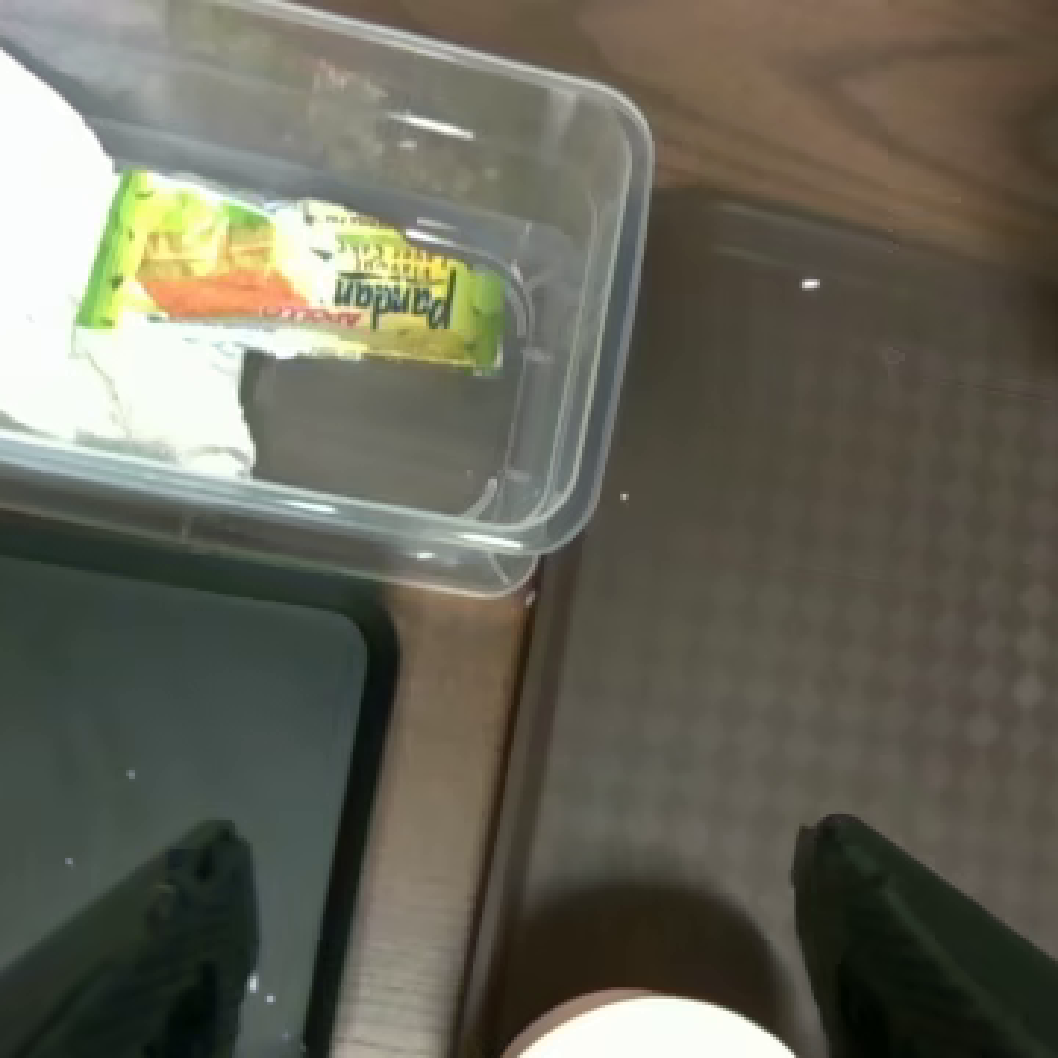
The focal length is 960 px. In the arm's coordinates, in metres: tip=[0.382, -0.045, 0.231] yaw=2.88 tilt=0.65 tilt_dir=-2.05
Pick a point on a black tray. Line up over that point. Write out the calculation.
Black tray: pixel (63, 686)
Going straight down, the gripper lands at: (398, 751)
Gap right in the picture ≈ -0.111 m
Gap up in the picture ≈ 0.021 m
Picture right, in the arm's axes = (cos(yaw), sin(yaw)) = (cos(2.88), sin(2.88)) = (-0.966, 0.259)
Picture up, in the arm's axes = (-sin(yaw), cos(yaw)) = (-0.259, -0.966)
Move = gap right · picture right + gap up · picture up = -0.111 · (-0.966, 0.259) + 0.021 · (-0.259, -0.966) = (0.102, -0.049) m
Goal = tip + move = (0.382, -0.045) + (0.102, -0.049) = (0.484, -0.094) m
Length of the move = √(0.102² + (-0.049)²) = 0.113 m
Lined up before the move (within 0.02 m)? 0.113 ≥ 0.02, so no
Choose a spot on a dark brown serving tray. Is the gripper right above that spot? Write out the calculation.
Dark brown serving tray: pixel (853, 603)
Going straight down, the gripper lands at: (398, 751)
Gap right in the picture ≈ 0.166 m
Gap up in the picture ≈ 0.055 m
Picture right, in the arm's axes = (cos(yaw), sin(yaw)) = (cos(2.88), sin(2.88)) = (-0.966, 0.259)
Picture up, in the arm's axes = (-sin(yaw), cos(yaw)) = (-0.259, -0.966)
Move = gap right · picture right + gap up · picture up = 0.166 · (-0.966, 0.259) + 0.055 · (-0.259, -0.966) = (-0.175, -0.010) m
Goal = tip + move = (0.382, -0.045) + (-0.175, -0.010) = (0.207, -0.055) m
Length of the move = √((-0.175)² + (-0.010)²) = 0.175 m
Lined up (within 0.02 m)? 0.175 ≥ 0.02, so no
